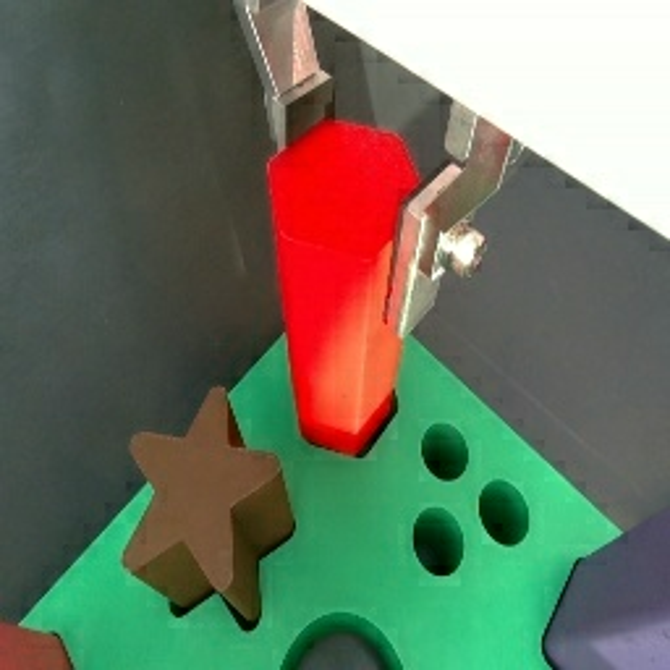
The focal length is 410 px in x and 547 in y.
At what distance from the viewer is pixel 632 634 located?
0.372 feet

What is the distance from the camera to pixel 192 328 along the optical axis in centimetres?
22.6

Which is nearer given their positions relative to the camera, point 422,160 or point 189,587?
point 189,587

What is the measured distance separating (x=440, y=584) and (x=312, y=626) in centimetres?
5.6

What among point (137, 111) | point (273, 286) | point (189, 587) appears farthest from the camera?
point (273, 286)

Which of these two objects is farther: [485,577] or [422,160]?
[422,160]

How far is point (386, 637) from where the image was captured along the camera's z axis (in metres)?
0.162

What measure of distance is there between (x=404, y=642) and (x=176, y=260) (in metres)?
0.175

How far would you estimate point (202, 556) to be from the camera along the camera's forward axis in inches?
5.07

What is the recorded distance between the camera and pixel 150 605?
169mm

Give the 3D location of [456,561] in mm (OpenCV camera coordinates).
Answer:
(59, 76, 185)

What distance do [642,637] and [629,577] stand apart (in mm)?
17

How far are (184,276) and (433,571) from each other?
0.576 ft

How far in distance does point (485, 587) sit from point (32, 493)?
0.677 ft

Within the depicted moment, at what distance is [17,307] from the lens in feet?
0.605

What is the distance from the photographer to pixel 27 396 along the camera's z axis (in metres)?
0.188

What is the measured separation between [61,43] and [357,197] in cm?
16.4

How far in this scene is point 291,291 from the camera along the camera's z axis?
0.129 m

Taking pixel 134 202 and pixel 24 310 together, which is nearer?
pixel 24 310

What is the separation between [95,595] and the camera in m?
0.171

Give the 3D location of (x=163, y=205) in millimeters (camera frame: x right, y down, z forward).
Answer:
(-86, -52, 215)

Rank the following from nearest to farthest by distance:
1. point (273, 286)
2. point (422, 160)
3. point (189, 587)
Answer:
point (189, 587) → point (273, 286) → point (422, 160)

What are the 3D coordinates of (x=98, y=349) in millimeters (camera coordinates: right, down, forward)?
(-114, 4, 202)
